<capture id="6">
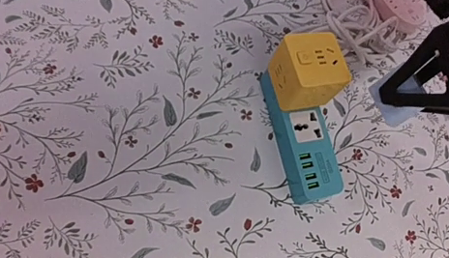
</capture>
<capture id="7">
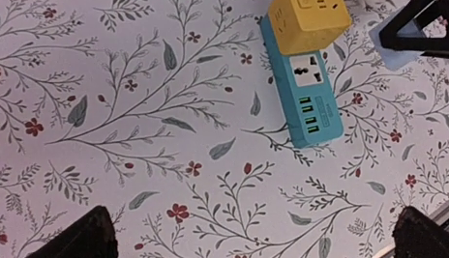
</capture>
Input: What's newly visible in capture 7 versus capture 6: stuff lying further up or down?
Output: Down.
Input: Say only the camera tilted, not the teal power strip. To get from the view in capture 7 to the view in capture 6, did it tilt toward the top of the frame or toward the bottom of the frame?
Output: Toward the top of the frame.
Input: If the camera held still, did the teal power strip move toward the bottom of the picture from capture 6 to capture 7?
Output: No.
